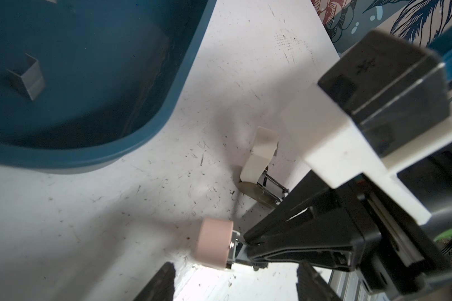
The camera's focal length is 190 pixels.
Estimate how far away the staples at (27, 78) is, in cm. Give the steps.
Actual size ≈ 1.9 cm
Edges: (15, 89), (40, 67)
Apparent size = √((40 − 15)² + (89 − 67)²) = 33 px
Distance = focal length × actual size / apparent size = 190 × 1.9 / 33 = 10.9 cm
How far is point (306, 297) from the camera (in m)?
0.084
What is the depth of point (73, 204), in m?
0.113
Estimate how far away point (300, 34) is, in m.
0.376
